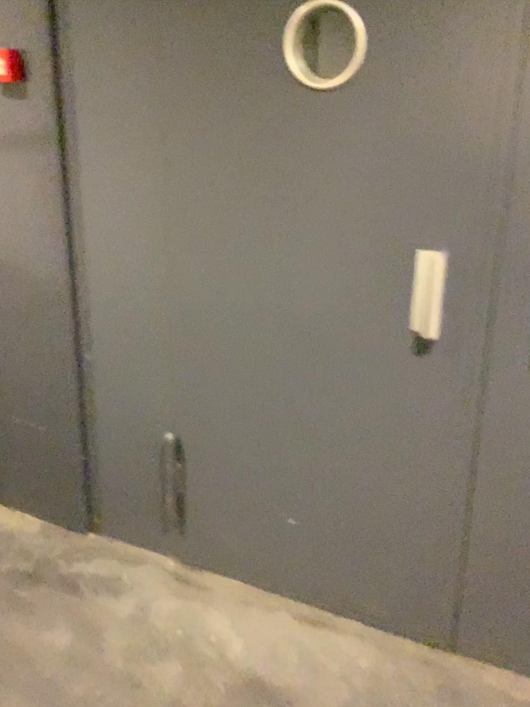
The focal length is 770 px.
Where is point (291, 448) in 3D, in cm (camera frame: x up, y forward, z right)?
(-26, 216, 7)

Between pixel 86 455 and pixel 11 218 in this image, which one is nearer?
pixel 11 218

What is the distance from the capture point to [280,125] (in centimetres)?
187

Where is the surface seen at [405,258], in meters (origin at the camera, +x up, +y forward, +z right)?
(0.23, 1.84, 0.34)

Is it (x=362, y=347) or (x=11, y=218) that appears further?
(x=11, y=218)

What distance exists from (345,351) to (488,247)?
45 cm

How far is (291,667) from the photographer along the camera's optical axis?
2.07 meters

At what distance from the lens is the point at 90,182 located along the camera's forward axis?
2180 mm

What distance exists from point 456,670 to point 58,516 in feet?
4.52

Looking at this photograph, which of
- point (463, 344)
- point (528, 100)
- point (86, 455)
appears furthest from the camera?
point (86, 455)

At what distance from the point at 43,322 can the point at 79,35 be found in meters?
0.86

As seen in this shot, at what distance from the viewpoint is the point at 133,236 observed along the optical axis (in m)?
2.18

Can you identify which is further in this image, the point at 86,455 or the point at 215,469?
the point at 86,455

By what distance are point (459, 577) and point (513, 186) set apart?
40.5 inches

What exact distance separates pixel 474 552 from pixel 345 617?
461 millimetres

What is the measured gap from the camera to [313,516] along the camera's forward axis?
7.23 feet

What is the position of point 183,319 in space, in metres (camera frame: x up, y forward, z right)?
(0.10, 2.19, -0.23)

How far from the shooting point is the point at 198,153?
2000 mm

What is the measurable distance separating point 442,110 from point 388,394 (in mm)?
704

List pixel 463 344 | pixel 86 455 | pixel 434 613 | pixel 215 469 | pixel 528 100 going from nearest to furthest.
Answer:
pixel 528 100 → pixel 463 344 → pixel 434 613 → pixel 215 469 → pixel 86 455

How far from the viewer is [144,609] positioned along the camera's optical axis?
227 cm

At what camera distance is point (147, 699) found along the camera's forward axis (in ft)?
6.40

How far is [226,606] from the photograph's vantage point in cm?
230
